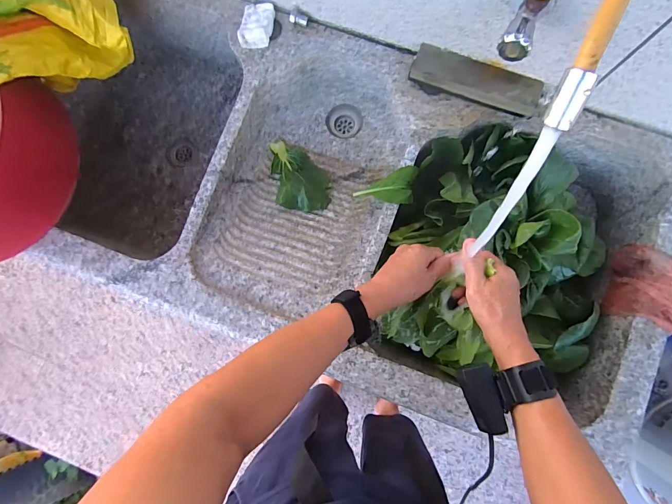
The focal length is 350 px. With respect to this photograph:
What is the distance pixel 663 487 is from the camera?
548 millimetres

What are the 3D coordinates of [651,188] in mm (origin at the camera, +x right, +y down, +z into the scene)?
(512, -103, 548)

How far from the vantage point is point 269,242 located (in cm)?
59.9

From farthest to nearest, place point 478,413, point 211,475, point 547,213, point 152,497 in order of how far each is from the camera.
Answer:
1. point 547,213
2. point 478,413
3. point 211,475
4. point 152,497

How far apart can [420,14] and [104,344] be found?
1.45 metres

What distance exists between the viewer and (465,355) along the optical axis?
17.58 inches

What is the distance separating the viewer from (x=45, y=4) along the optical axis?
47.4 cm

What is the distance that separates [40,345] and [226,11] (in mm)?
1372

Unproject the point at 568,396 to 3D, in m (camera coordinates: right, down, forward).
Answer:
(0.399, 0.247, 0.590)

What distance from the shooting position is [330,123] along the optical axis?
2.229ft

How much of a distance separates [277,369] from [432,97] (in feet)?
1.57

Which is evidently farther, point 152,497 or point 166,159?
point 166,159

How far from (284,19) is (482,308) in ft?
1.85

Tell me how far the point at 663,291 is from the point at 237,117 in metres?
0.71

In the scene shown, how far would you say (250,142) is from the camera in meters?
0.64

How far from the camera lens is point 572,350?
571 millimetres

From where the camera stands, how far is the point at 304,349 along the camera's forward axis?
1.148 feet

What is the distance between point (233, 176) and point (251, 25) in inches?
9.93

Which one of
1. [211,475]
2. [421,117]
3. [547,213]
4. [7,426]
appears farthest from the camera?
[7,426]

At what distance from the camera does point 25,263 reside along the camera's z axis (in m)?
1.37

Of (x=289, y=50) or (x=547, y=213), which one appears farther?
(x=289, y=50)

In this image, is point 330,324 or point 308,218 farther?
point 308,218

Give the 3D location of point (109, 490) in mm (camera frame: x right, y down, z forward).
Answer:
(-140, 148, 227)
